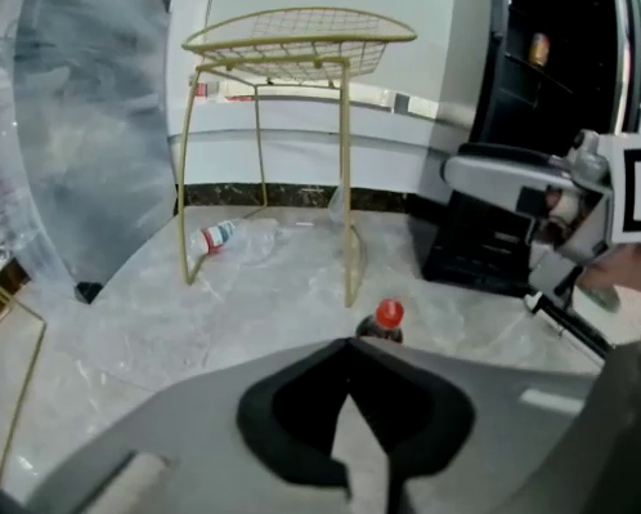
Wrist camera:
| the plastic bottle at (213, 237) depth from viewpoint | 47.9cm |
| est. distance the spot at pixel (201, 174) to the spot at pixel (185, 94) | 31.2cm |
